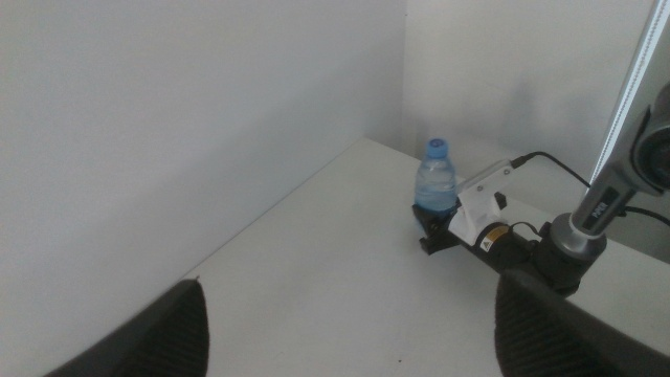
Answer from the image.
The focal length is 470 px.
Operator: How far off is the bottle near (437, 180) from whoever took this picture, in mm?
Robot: 694
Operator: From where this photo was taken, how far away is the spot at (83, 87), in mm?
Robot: 501
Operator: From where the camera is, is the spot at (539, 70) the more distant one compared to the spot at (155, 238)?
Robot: Yes
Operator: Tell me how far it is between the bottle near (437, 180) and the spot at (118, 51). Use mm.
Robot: 442
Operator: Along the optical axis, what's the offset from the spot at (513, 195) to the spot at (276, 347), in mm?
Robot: -366
